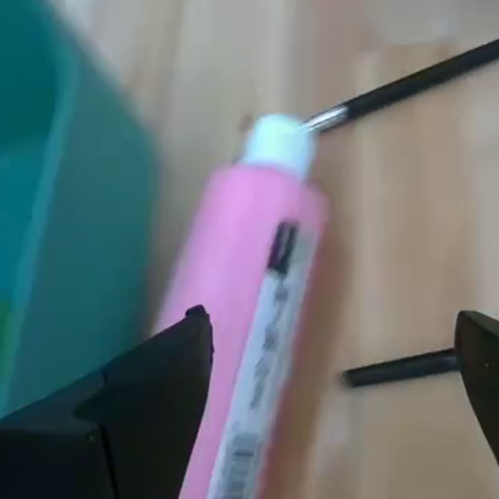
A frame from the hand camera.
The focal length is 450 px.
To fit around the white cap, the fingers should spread 27 mm.
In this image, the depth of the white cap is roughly 175 mm.
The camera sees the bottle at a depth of 152 mm.
